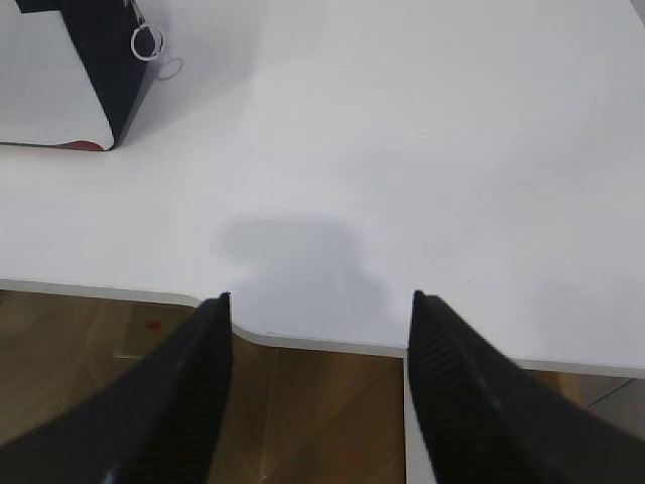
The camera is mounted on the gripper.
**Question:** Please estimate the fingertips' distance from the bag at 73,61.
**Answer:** About 309mm.

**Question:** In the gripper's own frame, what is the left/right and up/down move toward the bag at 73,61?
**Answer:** 163mm to the left, 33mm up.

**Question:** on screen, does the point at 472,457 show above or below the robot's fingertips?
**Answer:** Below.

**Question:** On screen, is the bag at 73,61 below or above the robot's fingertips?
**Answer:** Above.

